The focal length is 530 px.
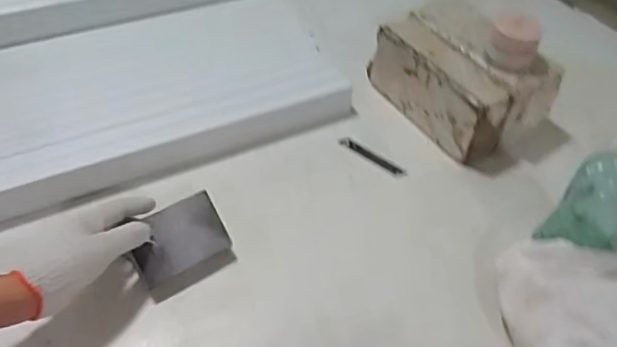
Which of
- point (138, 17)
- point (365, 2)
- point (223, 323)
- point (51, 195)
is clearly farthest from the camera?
point (365, 2)

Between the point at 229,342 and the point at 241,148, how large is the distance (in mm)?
275

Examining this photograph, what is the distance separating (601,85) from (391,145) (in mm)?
563

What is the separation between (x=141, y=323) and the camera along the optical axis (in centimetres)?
52.9

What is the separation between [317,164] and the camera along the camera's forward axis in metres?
0.683

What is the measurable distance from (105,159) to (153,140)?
59 millimetres

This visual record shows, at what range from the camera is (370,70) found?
79.7cm

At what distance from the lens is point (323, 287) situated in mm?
579

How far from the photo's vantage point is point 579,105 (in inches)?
41.44

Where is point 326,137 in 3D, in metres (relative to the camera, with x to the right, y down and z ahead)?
(0.024, -0.049, 0.716)

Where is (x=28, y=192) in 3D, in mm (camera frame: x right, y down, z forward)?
(-317, 22, 598)

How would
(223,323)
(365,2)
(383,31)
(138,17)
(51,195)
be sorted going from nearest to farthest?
(223,323) → (51,195) → (383,31) → (138,17) → (365,2)

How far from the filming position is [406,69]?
71.9cm

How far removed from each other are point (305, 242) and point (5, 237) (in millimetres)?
340

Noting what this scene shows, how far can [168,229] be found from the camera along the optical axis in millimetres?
555

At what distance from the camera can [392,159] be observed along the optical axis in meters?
0.695

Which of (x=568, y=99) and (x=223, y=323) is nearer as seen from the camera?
(x=223, y=323)

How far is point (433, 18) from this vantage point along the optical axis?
786 millimetres

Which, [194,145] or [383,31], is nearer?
[194,145]

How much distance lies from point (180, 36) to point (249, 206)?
358 millimetres

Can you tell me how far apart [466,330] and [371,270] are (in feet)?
0.387

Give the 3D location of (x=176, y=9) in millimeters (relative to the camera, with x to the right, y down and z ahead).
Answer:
(-208, -259, 835)

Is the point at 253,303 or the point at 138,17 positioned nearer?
the point at 253,303
